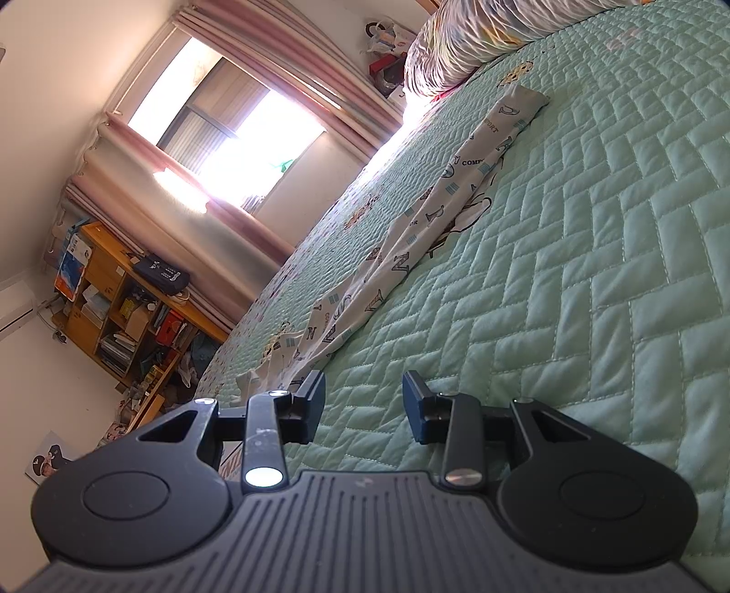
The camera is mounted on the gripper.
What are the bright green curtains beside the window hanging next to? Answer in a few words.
The curtains are pinkish, not bright green.
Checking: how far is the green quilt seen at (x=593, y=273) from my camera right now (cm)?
Approximately 11.3 cm.
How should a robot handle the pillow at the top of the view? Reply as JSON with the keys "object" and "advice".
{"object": "pillow", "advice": "Grip a soft edge or corner gently and lift it slowly."}
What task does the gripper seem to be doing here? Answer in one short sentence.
It seems to be handling or folding a printed cloth on a bed.
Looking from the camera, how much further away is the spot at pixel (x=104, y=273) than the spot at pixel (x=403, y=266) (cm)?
Approximately 170.3 cm.
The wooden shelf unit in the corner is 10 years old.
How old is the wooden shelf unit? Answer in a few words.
10 years old
